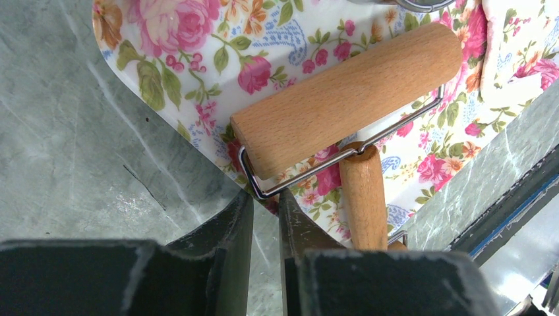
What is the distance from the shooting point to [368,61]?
0.387 ft

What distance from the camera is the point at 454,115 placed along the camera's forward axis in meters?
0.192

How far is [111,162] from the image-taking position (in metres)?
0.115

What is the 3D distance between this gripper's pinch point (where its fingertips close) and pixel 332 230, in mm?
66

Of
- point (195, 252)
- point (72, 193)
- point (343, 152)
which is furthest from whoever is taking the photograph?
point (343, 152)

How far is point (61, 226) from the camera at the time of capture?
11.8 cm

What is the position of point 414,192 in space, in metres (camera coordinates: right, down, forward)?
(0.101, 0.024, 0.209)

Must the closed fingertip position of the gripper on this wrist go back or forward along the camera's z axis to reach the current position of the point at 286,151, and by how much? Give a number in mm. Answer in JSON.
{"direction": "back", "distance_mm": 40}

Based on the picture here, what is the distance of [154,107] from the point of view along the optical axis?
0.348 feet

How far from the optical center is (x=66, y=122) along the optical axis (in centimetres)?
10.1

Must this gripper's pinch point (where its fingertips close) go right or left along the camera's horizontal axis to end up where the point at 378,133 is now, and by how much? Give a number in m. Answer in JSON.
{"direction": "right", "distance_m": 0.060}

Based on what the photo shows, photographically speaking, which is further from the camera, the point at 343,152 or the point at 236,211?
the point at 343,152

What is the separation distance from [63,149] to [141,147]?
26 millimetres

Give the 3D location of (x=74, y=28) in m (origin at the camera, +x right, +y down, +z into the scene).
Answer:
(-0.066, -0.042, 0.091)

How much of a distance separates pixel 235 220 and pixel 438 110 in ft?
0.513

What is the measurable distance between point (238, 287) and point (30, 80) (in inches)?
3.73

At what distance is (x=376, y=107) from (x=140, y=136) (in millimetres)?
98

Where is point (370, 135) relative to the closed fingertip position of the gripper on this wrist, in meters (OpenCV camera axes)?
(0.056, -0.031, 0.005)

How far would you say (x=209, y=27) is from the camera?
0.104 metres

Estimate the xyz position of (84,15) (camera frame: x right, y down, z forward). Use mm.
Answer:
(-63, -46, 90)

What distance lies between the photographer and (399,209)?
20.9 centimetres

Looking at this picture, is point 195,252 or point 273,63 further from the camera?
point 273,63

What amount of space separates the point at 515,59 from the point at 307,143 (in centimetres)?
17.9

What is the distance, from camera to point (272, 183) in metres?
0.142

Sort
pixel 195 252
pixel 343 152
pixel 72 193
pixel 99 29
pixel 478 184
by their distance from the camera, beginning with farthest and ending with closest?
pixel 478 184, pixel 343 152, pixel 72 193, pixel 99 29, pixel 195 252

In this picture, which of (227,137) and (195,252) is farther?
(227,137)
